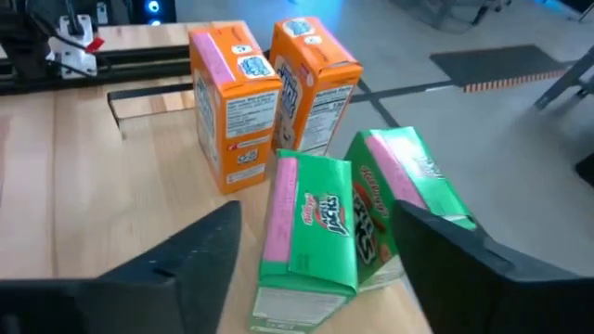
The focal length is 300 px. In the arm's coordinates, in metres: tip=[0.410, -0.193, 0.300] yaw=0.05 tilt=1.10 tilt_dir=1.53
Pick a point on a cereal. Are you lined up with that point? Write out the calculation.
Cereal: at (311, 236)
Going straight down, the gripper lands at: (310, 250)
Gap right in the image ≈ 0.000 m
Gap up in the image ≈ 0.007 m
Image right, in the arm's axes = (cos(yaw), sin(yaw)) = (cos(0.05), sin(0.05)) = (0.999, 0.050)
Image up, in the arm's axes = (-sin(yaw), cos(yaw)) = (-0.050, 0.999)
Move = gap right * image right + gap up * image up = 0.000 * (0.999, 0.050) + 0.007 * (-0.050, 0.999) = (0.000, 0.007) m
Goal = tip + move = (0.410, -0.193) + (0.000, 0.007) = (0.410, -0.186) m
Length of the move = sqrt(0.000^2 + 0.007^2) = 0.007 m
Lined up (within 0.02 m)? 0.007 < 0.02, so yes
